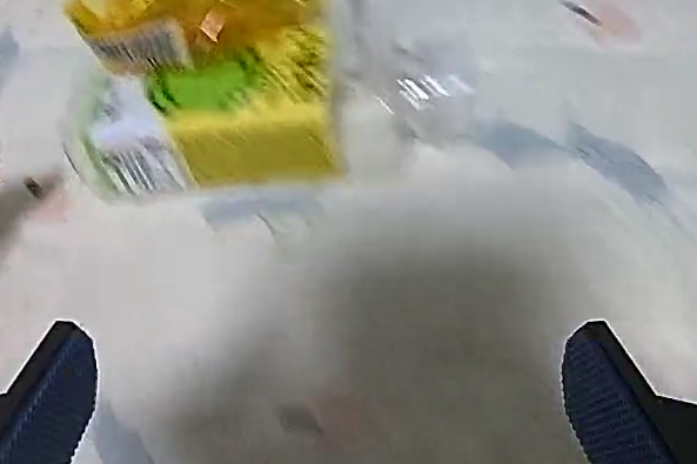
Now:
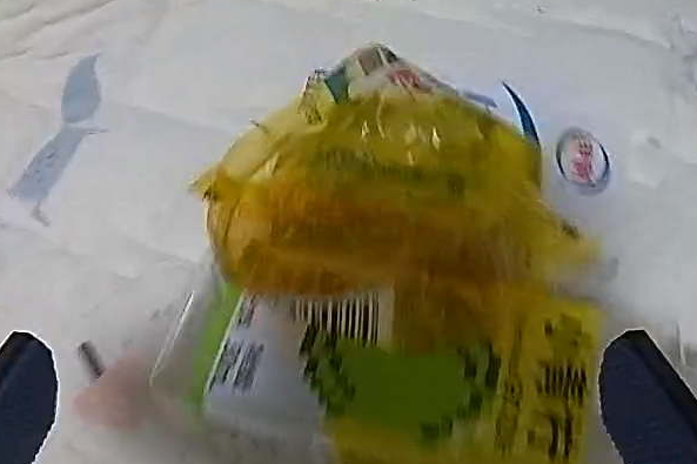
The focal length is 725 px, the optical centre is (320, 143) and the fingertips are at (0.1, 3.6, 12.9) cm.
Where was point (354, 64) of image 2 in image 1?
out of view
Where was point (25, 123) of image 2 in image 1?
out of view
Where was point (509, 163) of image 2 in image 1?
out of view
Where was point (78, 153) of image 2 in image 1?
[9, 84]
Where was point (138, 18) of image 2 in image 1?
out of view
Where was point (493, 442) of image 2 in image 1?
[265, 102]
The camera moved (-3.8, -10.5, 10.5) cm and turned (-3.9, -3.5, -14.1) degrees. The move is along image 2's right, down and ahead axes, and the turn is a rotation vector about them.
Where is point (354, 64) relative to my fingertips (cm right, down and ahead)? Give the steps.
Same point in image 1: out of view, so can't triangulate
Depth: about 17.2 cm
Right of the camera = (x - centre x) * depth / focal length = (354 - 320) * 17.2 / 725 = 0.8 cm
Down from the camera = (y - centre y) * depth / focal length = (64 - 143) * 17.2 / 725 = -1.9 cm
Offset = (right, down, depth) - fingertips = (0.8, -1.9, 17.2) - (0.1, 3.6, 12.9) = (0.7, -5.5, 4.3) cm
Would the fingertips close on that exact spot? no
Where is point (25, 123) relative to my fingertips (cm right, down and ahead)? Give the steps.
Same point in image 1: out of view, so can't triangulate
Depth: about 30.4 cm
Right of the camera: about -13.2 cm
Down from the camera: about -0.9 cm
Offset = (right, down, depth) - fingertips = (-13.2, -0.9, 30.4) - (0.1, 3.6, 12.9) = (-13.3, -4.5, 17.5) cm
Would the fingertips close on that exact spot? no
